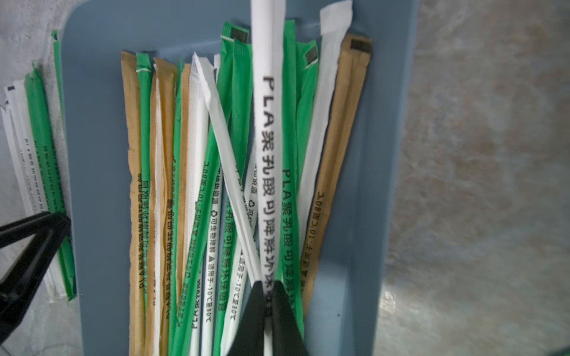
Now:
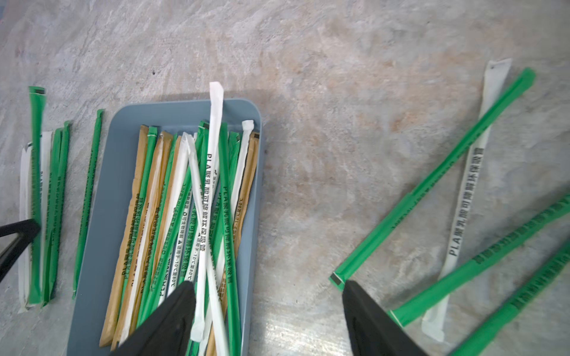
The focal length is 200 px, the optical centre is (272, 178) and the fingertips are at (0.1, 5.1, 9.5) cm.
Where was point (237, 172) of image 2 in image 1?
[313, 137]
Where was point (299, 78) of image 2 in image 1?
out of view
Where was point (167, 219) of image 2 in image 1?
[187, 219]
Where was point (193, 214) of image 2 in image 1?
[227, 216]
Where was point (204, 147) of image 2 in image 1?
[239, 85]
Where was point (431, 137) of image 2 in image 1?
out of view
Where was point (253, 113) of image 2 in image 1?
out of view
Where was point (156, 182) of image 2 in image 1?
[160, 157]
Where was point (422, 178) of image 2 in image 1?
out of view
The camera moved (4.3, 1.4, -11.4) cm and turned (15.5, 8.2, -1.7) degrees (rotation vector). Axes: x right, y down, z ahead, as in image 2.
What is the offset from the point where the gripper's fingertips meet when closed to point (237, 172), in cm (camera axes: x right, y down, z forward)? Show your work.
Match in image 1: (313, 137)
Lens distortion: small
Corrected for the turn = (313, 137) rotated by (-15.5, -8.2, 1.7) degrees = (284, 193)
Disparity in x = 284 - 237 = 47 px
Pixels from centre = 284 - 272 = 12 px
Depth = (focal length * move right - pixels from centre * move ahead) / disparity = (200 * 4.3 - 12 * (-11.4)) / 47 = (860 - (-136.8)) / 47 = 996.8 / 47 = 21.2 cm
Right of the camera = (x - centre x) * depth / focal length = (237 - 272) * 21.2 / 200 = -3.7 cm
Down from the camera = (y - centre y) * depth / focal length = (172 - 178) * 21.2 / 200 = -0.6 cm
Offset = (right, down, depth) - fingertips = (-3.7, -0.6, 21.2) - (0.1, 5.1, 9.5) = (-3.8, -5.7, 11.7) cm
Between the fingers? no
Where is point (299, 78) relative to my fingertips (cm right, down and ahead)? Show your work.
Match in image 1: out of view, so can't triangulate
Depth by eye: about 23.2 cm
Right of the camera: about 3.1 cm
Down from the camera: about -10.8 cm
Offset = (right, down, depth) - fingertips = (3.1, -10.8, 23.2) - (0.1, 5.1, 9.5) = (3.0, -15.9, 13.7) cm
Between the fingers? no
